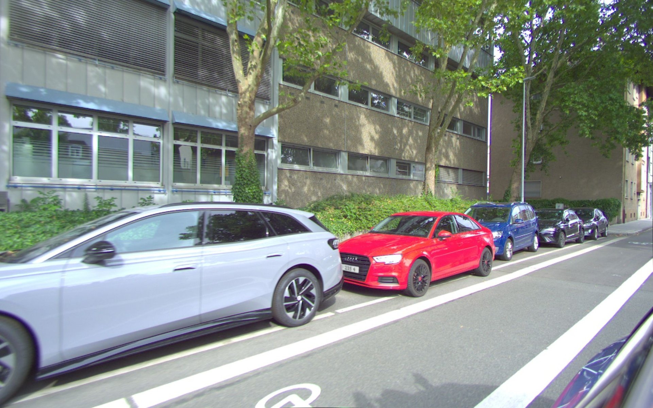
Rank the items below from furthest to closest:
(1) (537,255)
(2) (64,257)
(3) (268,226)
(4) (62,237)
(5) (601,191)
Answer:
(5) (601,191) > (1) (537,255) > (3) (268,226) > (4) (62,237) > (2) (64,257)

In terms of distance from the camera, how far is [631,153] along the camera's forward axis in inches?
1111

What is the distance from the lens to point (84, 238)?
299 cm

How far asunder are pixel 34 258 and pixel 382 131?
1890cm

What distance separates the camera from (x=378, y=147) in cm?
1998

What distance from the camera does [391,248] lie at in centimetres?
568

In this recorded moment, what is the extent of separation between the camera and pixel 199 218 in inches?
148

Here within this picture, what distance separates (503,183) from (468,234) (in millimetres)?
30440

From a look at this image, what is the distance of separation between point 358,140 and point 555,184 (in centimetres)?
2185

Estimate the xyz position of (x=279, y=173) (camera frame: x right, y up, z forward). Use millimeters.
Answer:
(-1981, 1178, 15499)

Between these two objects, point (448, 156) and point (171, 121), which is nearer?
point (171, 121)

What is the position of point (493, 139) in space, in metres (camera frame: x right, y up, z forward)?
(17.30, 5.83, 34.02)

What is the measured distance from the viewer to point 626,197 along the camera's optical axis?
86.6 ft

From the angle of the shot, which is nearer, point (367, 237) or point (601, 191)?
point (367, 237)

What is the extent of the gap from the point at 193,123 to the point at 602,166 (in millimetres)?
31523

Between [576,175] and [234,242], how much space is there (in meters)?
33.9

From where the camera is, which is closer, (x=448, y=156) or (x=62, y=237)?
(x=62, y=237)

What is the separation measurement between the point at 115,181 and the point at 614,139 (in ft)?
99.4

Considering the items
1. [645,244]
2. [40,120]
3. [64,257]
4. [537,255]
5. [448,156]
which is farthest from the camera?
[448,156]

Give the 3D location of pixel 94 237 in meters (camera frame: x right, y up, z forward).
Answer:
(-2.05, -0.32, 3.03)

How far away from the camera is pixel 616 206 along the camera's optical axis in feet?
77.4

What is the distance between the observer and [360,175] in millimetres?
18945

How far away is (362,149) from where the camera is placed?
19056 millimetres
